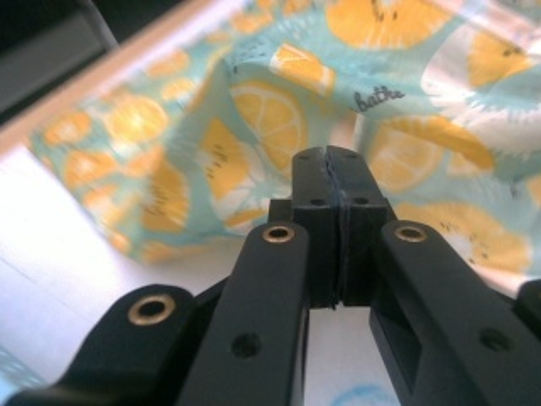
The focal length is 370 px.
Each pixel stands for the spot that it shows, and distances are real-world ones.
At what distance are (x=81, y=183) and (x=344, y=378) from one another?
22.9cm

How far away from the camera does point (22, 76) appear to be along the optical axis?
4.962ft

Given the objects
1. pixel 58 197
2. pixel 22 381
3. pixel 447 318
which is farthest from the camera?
pixel 58 197

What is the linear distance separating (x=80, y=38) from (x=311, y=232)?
1.873 m

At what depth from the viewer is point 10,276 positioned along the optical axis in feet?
0.851

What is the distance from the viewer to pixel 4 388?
20.2 cm

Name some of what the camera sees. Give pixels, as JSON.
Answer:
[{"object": "cloth", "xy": [455, 87]}]

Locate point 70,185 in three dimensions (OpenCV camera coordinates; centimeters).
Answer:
(-14.8, -1.3, 28.5)

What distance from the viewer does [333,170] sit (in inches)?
4.32

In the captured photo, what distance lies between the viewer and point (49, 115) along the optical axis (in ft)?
1.418

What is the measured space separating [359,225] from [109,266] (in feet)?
0.665

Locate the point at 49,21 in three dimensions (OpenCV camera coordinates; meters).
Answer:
(-0.895, -0.742, 1.570)

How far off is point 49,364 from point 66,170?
147mm

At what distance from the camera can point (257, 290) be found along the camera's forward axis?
63 mm

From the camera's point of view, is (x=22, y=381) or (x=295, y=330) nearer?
(x=295, y=330)

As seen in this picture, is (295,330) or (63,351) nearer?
(295,330)

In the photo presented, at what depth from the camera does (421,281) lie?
0.205ft

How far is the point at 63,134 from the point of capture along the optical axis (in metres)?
0.327
